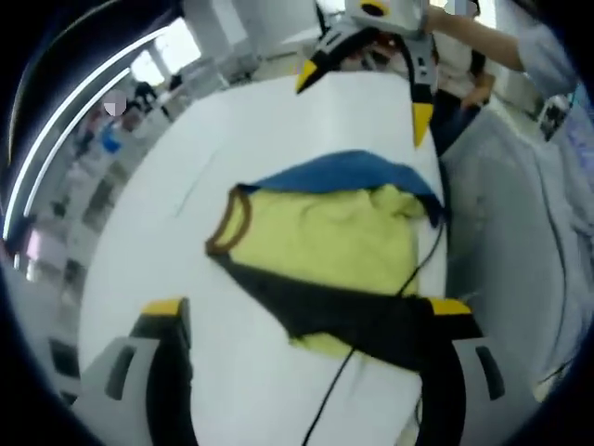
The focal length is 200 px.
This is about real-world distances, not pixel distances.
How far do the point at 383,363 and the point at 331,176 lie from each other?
30.4 centimetres

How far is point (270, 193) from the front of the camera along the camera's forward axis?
1.225ft

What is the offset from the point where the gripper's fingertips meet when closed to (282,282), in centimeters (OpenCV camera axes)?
(-2.8, 3.9, 14.6)

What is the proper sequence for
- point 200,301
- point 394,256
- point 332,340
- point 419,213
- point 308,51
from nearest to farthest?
point 332,340
point 394,256
point 419,213
point 200,301
point 308,51

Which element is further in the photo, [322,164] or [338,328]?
[322,164]

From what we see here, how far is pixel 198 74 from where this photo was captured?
1.68 metres

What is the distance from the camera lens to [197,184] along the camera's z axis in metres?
0.46

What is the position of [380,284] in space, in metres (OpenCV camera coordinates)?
(0.102, 0.089, 0.242)

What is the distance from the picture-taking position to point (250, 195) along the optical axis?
1.262 ft

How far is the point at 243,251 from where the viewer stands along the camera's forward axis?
0.32m

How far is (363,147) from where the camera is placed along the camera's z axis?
38.6cm

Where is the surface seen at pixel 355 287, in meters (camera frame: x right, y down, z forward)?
(0.070, 0.093, 0.251)

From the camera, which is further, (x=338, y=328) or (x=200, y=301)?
(x=200, y=301)

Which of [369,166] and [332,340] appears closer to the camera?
[332,340]

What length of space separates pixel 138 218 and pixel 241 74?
11.069ft

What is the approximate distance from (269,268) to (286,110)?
0.48m

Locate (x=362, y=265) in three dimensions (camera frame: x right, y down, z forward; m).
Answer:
(0.081, 0.065, 0.264)

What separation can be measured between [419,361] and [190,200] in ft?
1.82

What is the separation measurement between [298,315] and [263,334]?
0.220 ft

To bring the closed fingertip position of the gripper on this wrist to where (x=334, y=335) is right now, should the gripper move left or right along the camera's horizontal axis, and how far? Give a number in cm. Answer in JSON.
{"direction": "right", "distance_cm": 4.1}

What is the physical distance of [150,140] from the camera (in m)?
1.55

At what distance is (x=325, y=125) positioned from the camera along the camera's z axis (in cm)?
45.1

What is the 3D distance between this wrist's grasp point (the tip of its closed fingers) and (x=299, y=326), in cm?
14.3

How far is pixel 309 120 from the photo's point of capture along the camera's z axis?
1.572 feet

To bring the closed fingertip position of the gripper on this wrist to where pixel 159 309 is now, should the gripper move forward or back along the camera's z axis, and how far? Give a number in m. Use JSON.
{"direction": "back", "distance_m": 0.050}

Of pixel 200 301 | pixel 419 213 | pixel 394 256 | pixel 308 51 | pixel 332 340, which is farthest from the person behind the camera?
pixel 308 51

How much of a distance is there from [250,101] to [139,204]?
0.56m
